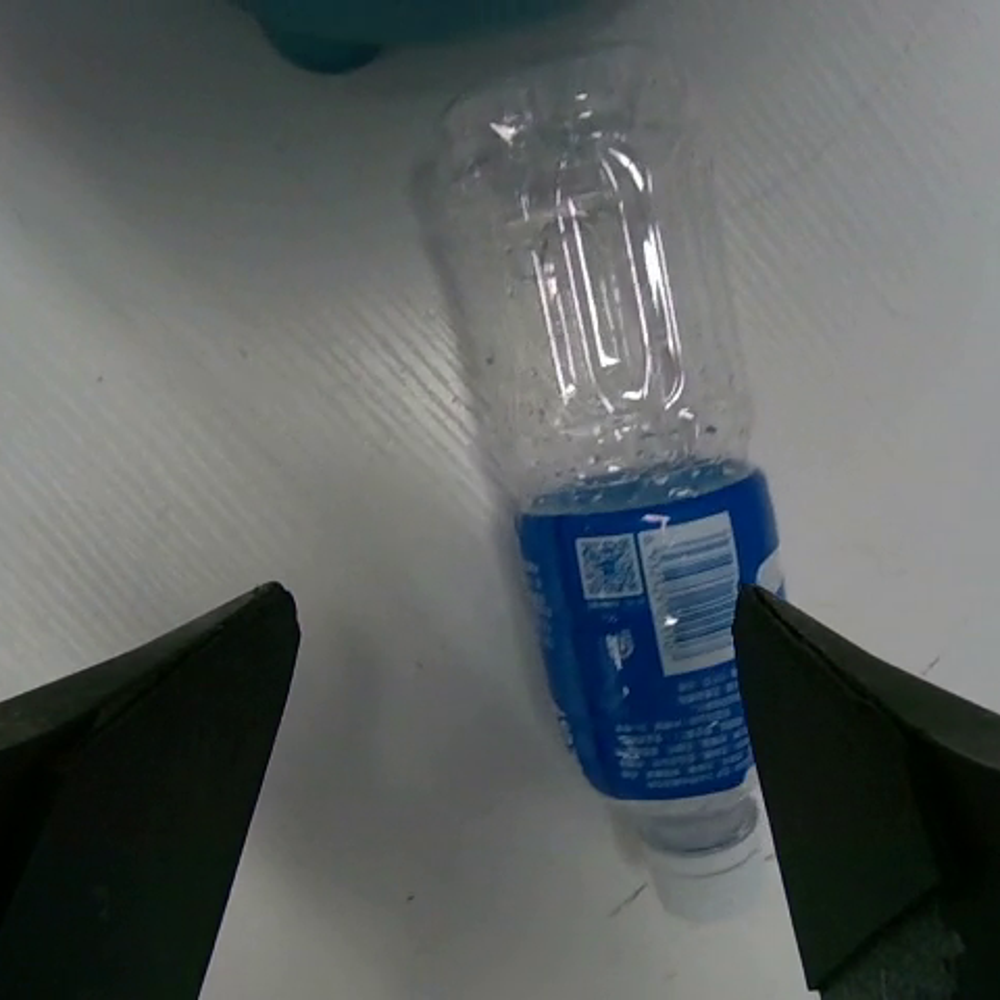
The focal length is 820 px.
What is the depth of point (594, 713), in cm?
18.6
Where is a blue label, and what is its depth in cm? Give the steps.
Location: (634, 578)
Edges: (638, 486), (698, 795)
Size in the image = sqrt((698 - 638)**2 + (795 - 486)**2) = 315 px
Real size ~ 7.1 cm
Depth = focal length * real size / size in the image = 820 * 7.1 / 315 = 18.5 cm
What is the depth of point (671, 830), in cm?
20.2
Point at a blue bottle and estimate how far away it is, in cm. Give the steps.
Location: (582, 251)
Edges: (547, 66), (716, 914)
Size in the image = sqrt((716 - 547)**2 + (914 - 66)**2) = 865 px
Real size ~ 25.5 cm
Depth = focal length * real size / size in the image = 820 * 25.5 / 865 = 24.2 cm
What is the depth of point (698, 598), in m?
0.176
